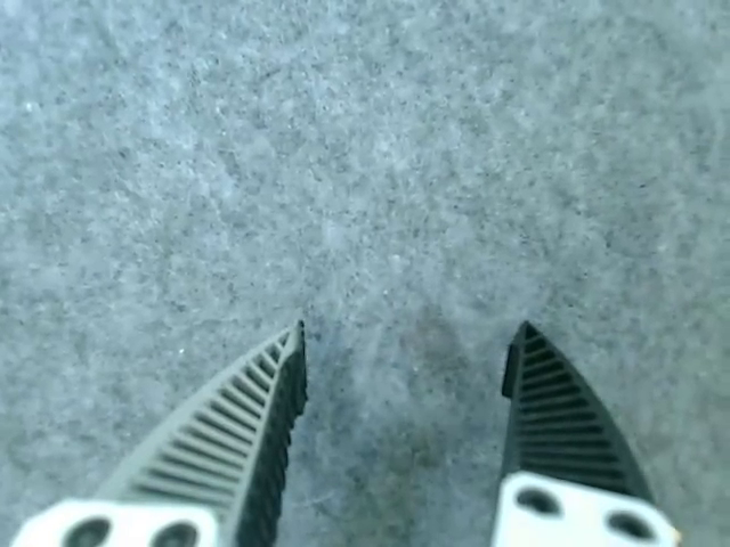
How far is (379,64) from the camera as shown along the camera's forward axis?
0.140m

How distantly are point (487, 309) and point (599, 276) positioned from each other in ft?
0.109

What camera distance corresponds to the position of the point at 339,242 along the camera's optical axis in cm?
14.1

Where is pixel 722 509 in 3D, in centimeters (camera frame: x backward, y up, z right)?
(-15.2, -6.9, 10.7)

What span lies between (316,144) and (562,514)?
10.5 centimetres

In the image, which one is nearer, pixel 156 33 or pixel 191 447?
pixel 191 447

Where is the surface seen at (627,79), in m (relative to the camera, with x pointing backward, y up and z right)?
(-0.144, 0.055, 0.074)

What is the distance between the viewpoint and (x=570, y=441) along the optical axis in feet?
0.296

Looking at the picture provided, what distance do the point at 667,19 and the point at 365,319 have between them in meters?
0.120

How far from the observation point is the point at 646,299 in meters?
0.147

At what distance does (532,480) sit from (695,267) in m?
0.104

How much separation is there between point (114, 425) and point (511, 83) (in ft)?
0.470

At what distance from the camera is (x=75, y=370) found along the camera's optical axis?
0.455 ft

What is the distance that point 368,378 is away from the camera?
143 millimetres

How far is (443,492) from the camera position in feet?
0.480

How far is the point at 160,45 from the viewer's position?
0.449ft

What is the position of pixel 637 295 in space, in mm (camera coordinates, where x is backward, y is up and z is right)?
(-147, -5, 78)

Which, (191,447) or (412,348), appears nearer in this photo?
(191,447)

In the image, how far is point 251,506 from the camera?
0.272ft

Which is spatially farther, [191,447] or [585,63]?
[585,63]

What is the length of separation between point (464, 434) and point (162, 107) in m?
0.122
